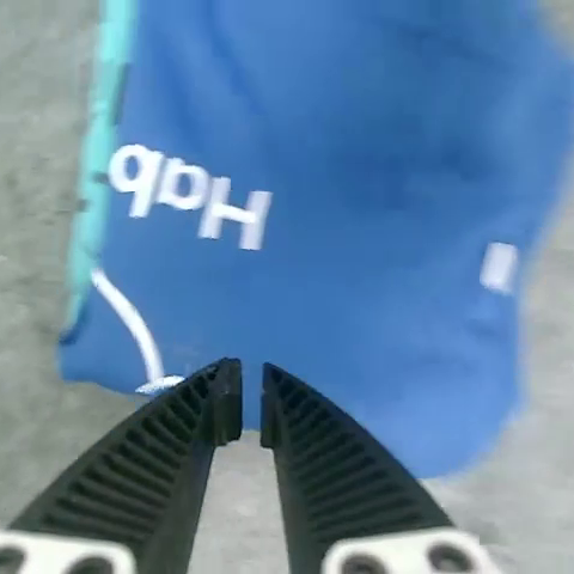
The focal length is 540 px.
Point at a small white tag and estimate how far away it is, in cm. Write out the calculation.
Location: (501, 257)
Endpoints: (495, 290), (503, 243)
Span in pixels = √((503 − 495)² + (290 − 243)²) = 48 px
True span ≈ 2.0 cm
Depth = focal length × true span / span in pixels = 540 × 2.0 / 48 = 22.5 cm
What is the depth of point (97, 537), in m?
0.08
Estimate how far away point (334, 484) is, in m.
0.09
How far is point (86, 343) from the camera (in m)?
0.18
